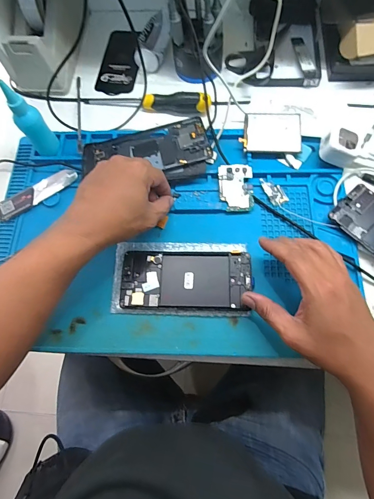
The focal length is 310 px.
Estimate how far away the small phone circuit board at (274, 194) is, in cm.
43.4
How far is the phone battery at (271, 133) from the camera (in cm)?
45.6
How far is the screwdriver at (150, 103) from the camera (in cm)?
48.9
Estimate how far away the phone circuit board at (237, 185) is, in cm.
43.0
